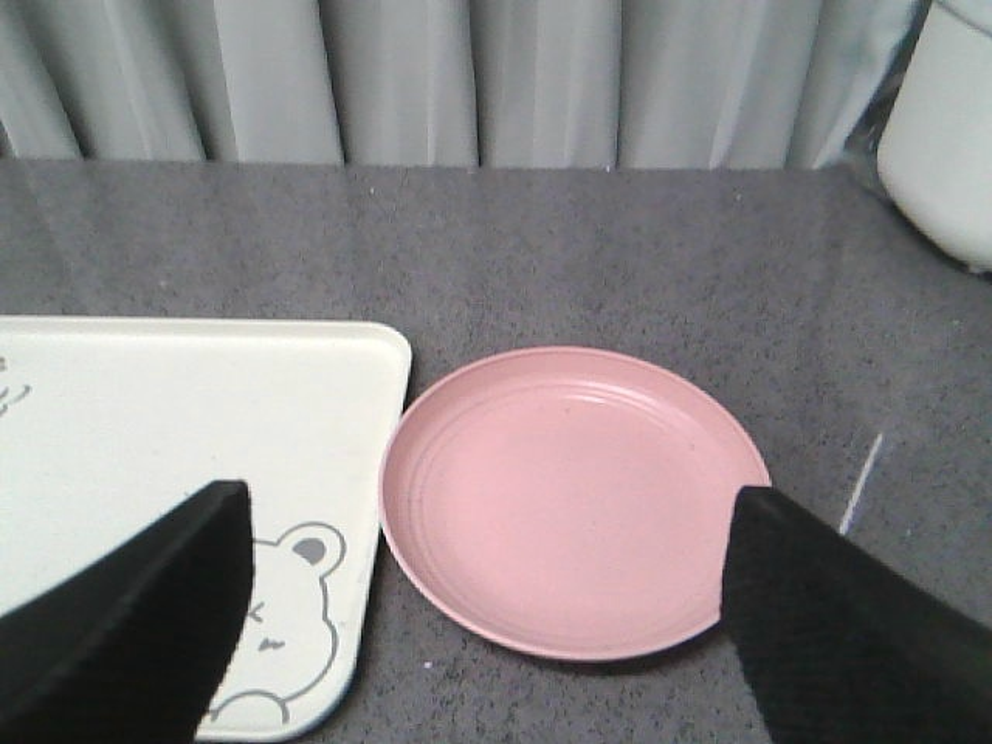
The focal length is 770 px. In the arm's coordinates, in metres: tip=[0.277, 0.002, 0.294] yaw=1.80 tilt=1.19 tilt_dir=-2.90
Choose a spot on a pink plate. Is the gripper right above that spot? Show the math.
Pink plate: pixel (574, 502)
Where the gripper would land: below the image
Gap right in the image ≈ 0.041 m
Gap up in the image ≈ 0.175 m
Image right, in the arm's axes = (cos(yaw), sin(yaw)) = (cos(1.80), sin(1.80)) = (-0.227, 0.974)
Image up, in the arm's axes = (-sin(yaw), cos(yaw)) = (-0.974, -0.227)
Move = gap right * image right + gap up * image up = 0.041 * (-0.227, 0.974) + 0.175 * (-0.974, -0.227) = (-0.180, 0.000) m
Goal = tip + move = (0.277, 0.002) + (-0.180, 0.000) = (0.097, 0.002) m
Length of the move = sqrt((-0.180)^2 + 0.000^2) = 0.180 m
Lined up (within 0.02 m)? 0.180 >= 0.02, so no
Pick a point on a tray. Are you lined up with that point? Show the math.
Tray: pixel (202, 419)
Where the gripper would land: below the image
Gap right in the image ≈ -0.174 m
Gap up in the image ≈ 0.239 m
Image right, in the arm's axes = (cos(yaw), sin(yaw)) = (cos(1.80), sin(1.80)) = (-0.227, 0.974)
Image up, in the arm's axes = (-sin(yaw), cos(yaw)) = (-0.974, -0.227)
Move = gap right * image right + gap up * image up = -0.174 * (-0.227, 0.974) + 0.239 * (-0.974, -0.227) = (-0.193, -0.224) m
Goal = tip + move = (0.277, 0.002) + (-0.193, -0.224) = (0.084, -0.222) m
Length of the move = sqrt((-0.193)^2 + (-0.224)^2) = 0.296 m
Lined up (within 0.02 m)? 0.296 >= 0.02, so no
